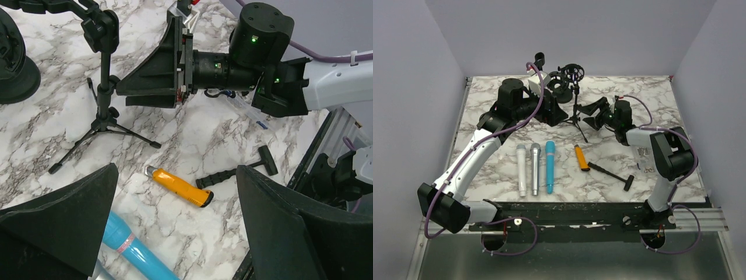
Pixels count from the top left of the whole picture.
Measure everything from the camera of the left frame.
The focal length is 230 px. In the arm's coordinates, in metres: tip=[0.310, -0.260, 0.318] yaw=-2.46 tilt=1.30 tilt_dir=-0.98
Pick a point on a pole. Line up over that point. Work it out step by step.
Pole: at (105, 76)
Where the gripper would land: (129, 216)
Offset right in the image ≈ -0.064 m
Offset up in the image ≈ 0.141 m
Image right, in the arm's axes = (cos(yaw), sin(yaw)) = (cos(-2.46), sin(-2.46)) = (-0.777, -0.630)
Image up, in the arm's axes = (-sin(yaw), cos(yaw)) = (0.630, -0.777)
Move = offset right × image right + offset up × image up = -0.064 × (-0.777, -0.630) + 0.141 × (0.630, -0.777) = (0.139, -0.069) m
Target = tip + move = (0.310, -0.260) + (0.139, -0.069) = (0.449, -0.329) m
Length of the move = √(0.139² + (-0.069)²) = 0.155 m
Lined up already (within 0.02 m)? 0.155 ≥ 0.02, so no
